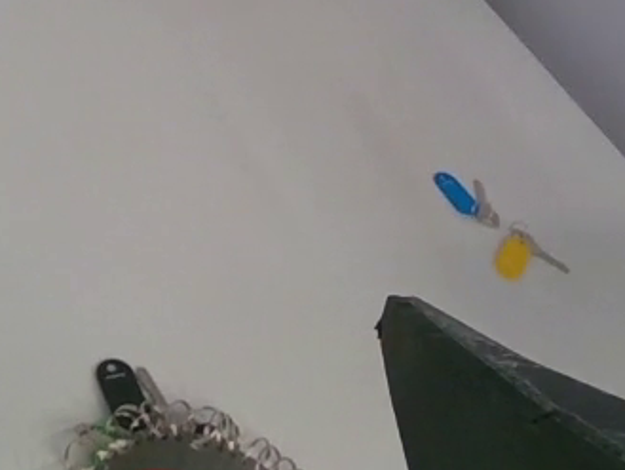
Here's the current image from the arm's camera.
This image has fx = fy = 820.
the surface at [538, 373] camera depth ... 11.3 centimeters.
farther from viewpoint the surface at [4, 238] vs the surface at [321, 318] ... The surface at [321, 318].
the surface at [122, 430] camera depth ... 42.5 centimeters.
viewer distance to the surface at [255, 354] ... 51.4 centimeters.
nearer to lens (the surface at [63, 299] / the surface at [128, 111]) ... The surface at [63, 299].
the surface at [63, 299]–the surface at [538, 373] distance ... 40.2 centimeters.
